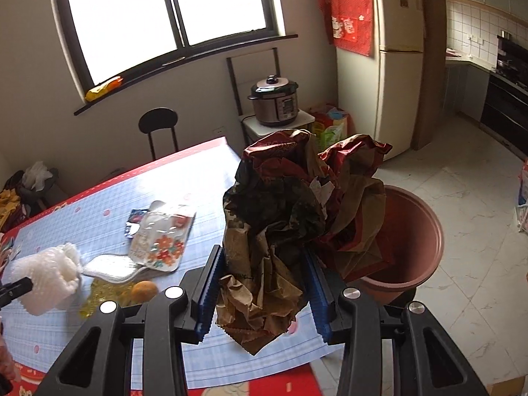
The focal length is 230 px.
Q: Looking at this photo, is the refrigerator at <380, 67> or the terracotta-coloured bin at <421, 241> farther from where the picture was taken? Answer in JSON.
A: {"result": "refrigerator"}
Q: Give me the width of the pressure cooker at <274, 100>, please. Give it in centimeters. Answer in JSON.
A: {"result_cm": 27.4}
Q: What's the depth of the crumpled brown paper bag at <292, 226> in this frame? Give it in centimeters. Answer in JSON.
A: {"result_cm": 10.6}
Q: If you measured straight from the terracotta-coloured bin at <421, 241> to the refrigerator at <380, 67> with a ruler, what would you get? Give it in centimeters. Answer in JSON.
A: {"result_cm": 114.7}
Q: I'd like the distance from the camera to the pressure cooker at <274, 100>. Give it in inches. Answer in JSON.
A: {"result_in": 47.1}
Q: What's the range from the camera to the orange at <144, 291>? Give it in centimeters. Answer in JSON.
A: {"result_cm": 30.7}
